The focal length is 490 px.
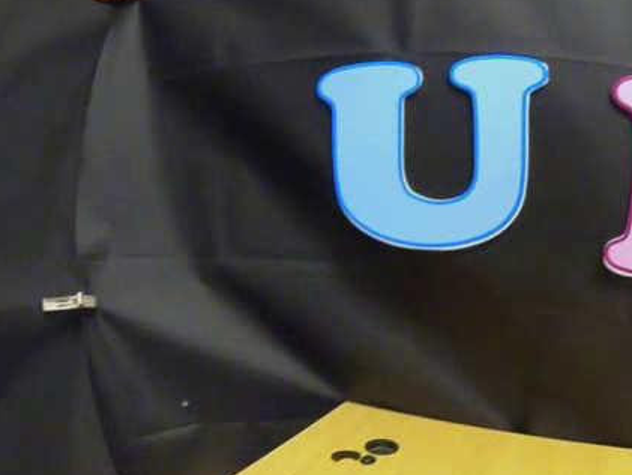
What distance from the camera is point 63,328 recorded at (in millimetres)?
726

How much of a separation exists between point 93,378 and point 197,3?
814 millimetres

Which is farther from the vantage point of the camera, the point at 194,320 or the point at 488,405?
the point at 194,320

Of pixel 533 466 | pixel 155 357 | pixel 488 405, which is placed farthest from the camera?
pixel 155 357

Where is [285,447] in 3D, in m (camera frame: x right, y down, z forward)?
(-0.058, 0.348, 0.656)

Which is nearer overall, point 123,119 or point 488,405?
point 488,405

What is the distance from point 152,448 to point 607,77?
0.969m

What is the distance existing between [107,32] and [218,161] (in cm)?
45.8

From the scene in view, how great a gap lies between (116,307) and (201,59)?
52.7 centimetres

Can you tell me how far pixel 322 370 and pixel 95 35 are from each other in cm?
89.1

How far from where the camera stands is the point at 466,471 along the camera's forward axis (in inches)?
22.28

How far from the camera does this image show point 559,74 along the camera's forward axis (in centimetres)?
56.2

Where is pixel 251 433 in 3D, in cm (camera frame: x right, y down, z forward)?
(-13.2, 39.2, 80.3)

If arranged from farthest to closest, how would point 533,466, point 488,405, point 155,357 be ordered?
point 155,357
point 488,405
point 533,466

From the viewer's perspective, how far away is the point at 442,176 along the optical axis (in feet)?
2.125

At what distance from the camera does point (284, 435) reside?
0.804 metres

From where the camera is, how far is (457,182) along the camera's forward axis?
0.638m

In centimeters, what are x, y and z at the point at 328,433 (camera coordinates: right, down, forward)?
(0.9, 34.7, 70.0)

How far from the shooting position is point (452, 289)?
0.667m

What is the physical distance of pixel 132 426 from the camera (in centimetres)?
73.9

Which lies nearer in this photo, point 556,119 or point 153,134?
point 556,119

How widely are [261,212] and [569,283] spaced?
498 millimetres

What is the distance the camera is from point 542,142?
1.903 ft
